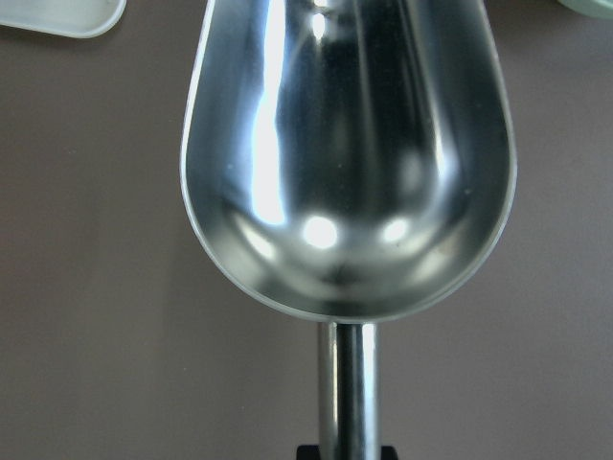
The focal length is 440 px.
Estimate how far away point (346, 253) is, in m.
0.14
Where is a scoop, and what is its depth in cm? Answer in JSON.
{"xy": [348, 153], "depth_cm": 15.5}
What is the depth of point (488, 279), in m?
0.35
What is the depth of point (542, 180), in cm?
33.6
